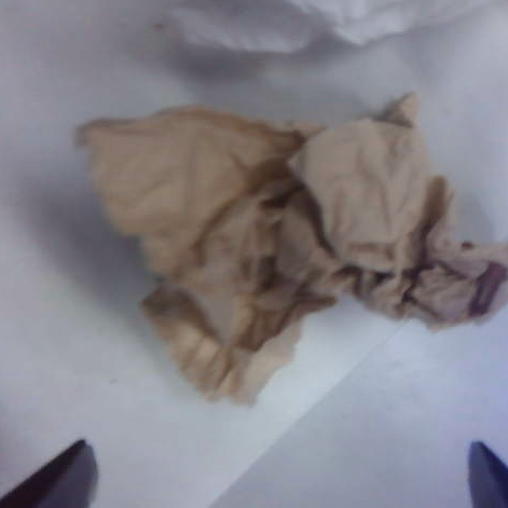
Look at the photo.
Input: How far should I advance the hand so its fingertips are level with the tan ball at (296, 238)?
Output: 5.1 cm.
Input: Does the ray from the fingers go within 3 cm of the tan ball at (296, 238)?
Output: Yes.
